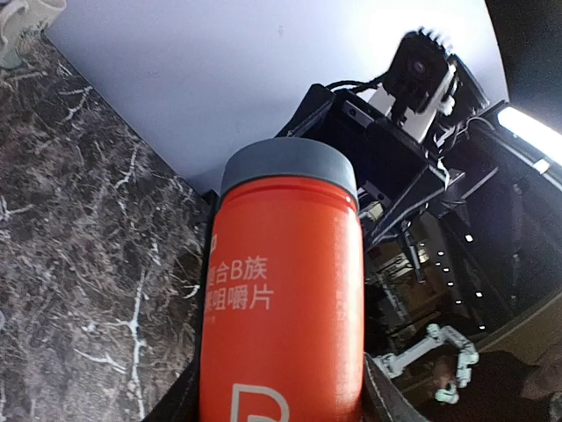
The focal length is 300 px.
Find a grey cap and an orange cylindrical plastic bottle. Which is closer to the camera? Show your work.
Grey cap: pixel (274, 157), depth ~ 9.1 cm
Orange cylindrical plastic bottle: pixel (282, 355), depth ~ 6.4 cm
Compare the depths: 6.4 < 9.1
Answer: orange cylindrical plastic bottle
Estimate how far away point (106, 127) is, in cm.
52.8
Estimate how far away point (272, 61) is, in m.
0.633
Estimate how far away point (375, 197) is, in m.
0.238
